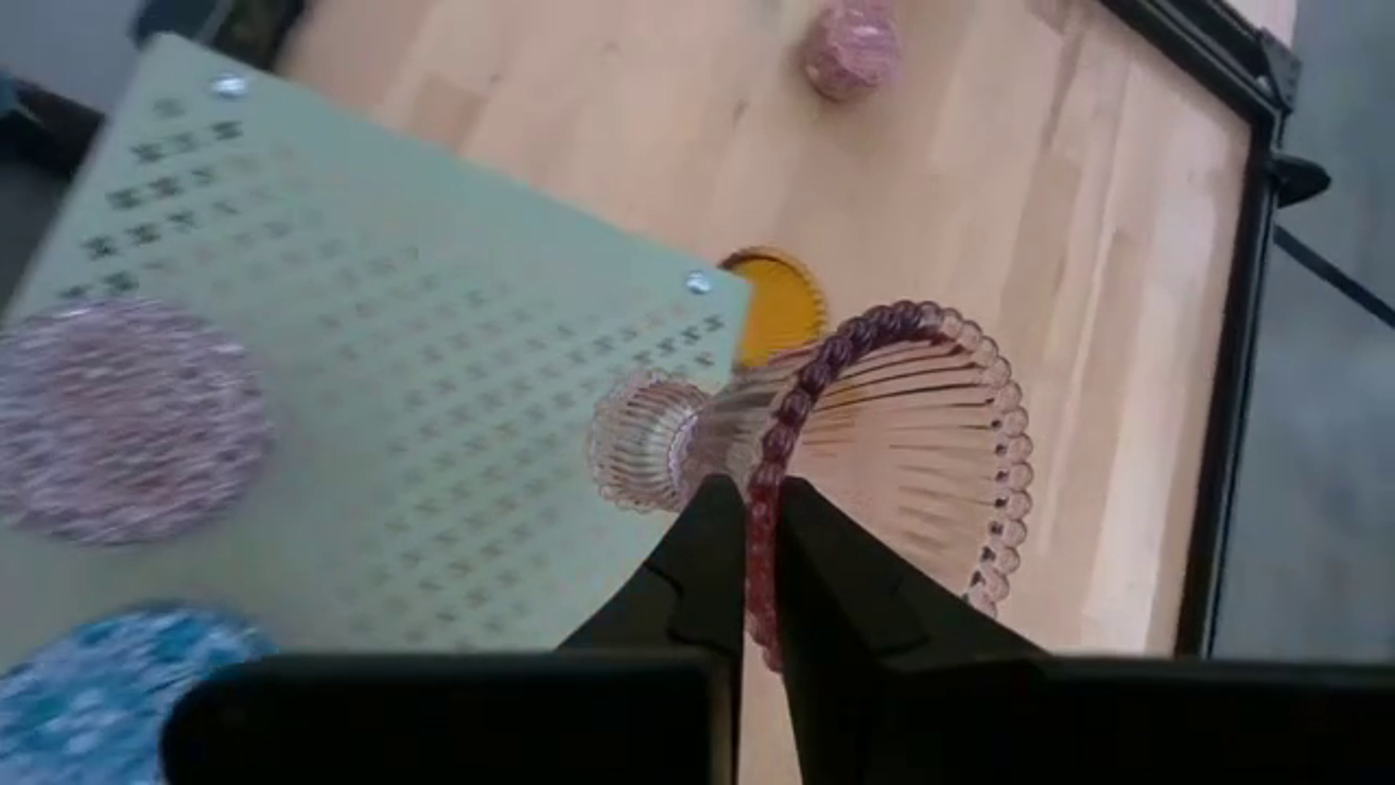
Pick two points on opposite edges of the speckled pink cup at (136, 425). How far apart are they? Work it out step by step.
Physical span ~ 6.0 cm
Edges: (136, 299), (136, 541)
Apparent span = 541 - 299 = 242 px
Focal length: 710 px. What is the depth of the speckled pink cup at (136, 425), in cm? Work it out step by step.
Distance = focal length * physical span / apparent span = 710 * 6.0 / 242 = 17.6 cm
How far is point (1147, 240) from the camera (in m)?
0.59
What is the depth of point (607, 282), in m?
0.27
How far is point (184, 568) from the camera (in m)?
0.20
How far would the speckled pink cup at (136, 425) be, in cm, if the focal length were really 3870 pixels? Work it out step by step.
Distance = focal length * physical span / apparent span = 3870 * 6.0 / 242 = 96.0 cm
